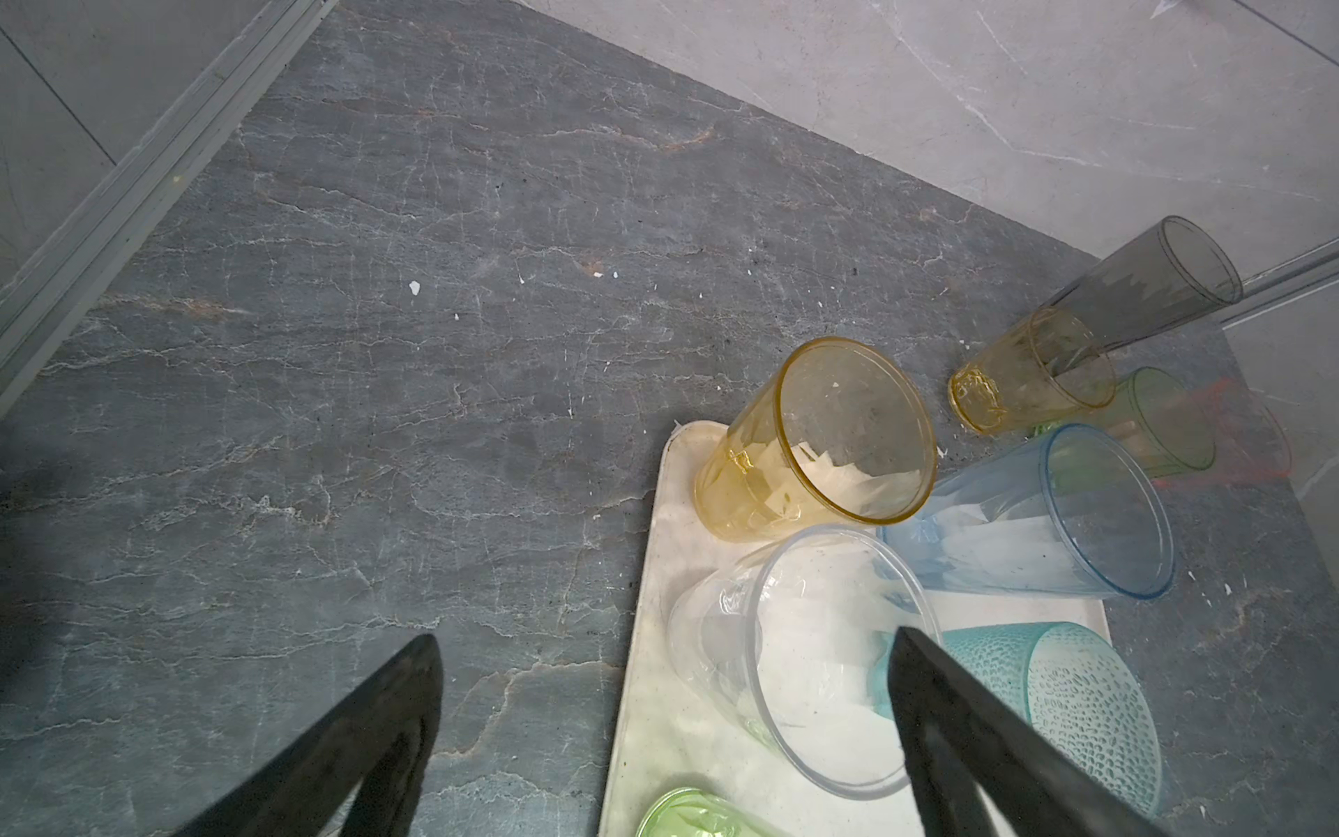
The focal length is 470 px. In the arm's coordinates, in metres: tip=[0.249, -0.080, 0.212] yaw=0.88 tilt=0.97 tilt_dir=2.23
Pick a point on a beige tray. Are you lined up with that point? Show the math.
Beige tray: at (676, 745)
Spot straight below the gripper: (562, 658)
Gap right in the image ≈ 0.068 m
Gap up in the image ≈ -0.041 m
Image right, in the arm's axes = (cos(yaw), sin(yaw)) = (cos(0.88), sin(0.88)) = (0.637, 0.771)
Image up, in the arm's axes = (-sin(yaw), cos(yaw)) = (-0.771, 0.637)
Move = gap right * image right + gap up * image up = 0.068 * (0.637, 0.771) + (-0.041) * (-0.771, 0.637) = (0.075, 0.026) m
Goal = tip + move = (0.249, -0.080) + (0.075, 0.026) = (0.324, -0.054) m
Distance to move = sqrt(0.075^2 + 0.026^2) = 0.079 m
Lined up (within 0.02 m)? 0.079 >= 0.02, so no
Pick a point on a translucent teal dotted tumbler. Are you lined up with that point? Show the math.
Translucent teal dotted tumbler: at (1048, 667)
Spot straight below the gripper: (562, 658)
Gap right in the image ≈ 0.214 m
Gap up in the image ≈ -0.005 m
Image right, in the arm's axes = (cos(yaw), sin(yaw)) = (cos(0.88), sin(0.88)) = (0.637, 0.771)
Image up, in the arm's axes = (-sin(yaw), cos(yaw)) = (-0.771, 0.637)
Move = gap right * image right + gap up * image up = 0.214 * (0.637, 0.771) + (-0.005) * (-0.771, 0.637) = (0.140, 0.162) m
Goal = tip + move = (0.249, -0.080) + (0.140, 0.162) = (0.389, 0.082) m
Distance to move = sqrt(0.140^2 + 0.162^2) = 0.214 m
Lined up (within 0.02 m)? 0.214 >= 0.02, so no
